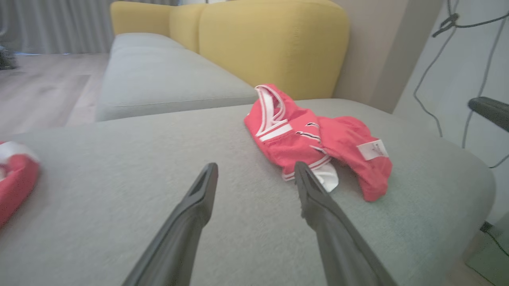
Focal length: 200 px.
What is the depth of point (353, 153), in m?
0.267
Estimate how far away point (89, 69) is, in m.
2.040
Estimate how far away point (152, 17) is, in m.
2.213
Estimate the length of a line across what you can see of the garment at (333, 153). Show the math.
Actual size ≈ 26.0 cm
Opposite edges: (245, 118), (388, 176)
Size in the image = √((388 − 245)² + (176 − 118)²) = 154 px
